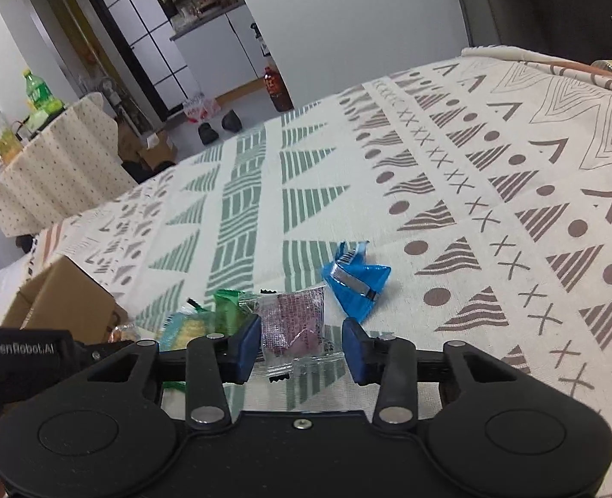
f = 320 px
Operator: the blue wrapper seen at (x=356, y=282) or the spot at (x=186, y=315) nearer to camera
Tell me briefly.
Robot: Closer: the blue wrapper seen at (x=356, y=282)
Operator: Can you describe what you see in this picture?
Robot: A black robotic gripper is holding a small clear packet with reddish-brown contents above a table covered with a patterned cloth, with other small packets and a cardboard box nearby.
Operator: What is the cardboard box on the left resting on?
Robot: The cardboard box is on the table covered with the patterned cloth.
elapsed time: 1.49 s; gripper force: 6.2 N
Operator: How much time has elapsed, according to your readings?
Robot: The elapsed time is 1.49 s.
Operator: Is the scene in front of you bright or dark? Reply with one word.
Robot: Bright
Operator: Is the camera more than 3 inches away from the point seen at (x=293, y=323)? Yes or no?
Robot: yes
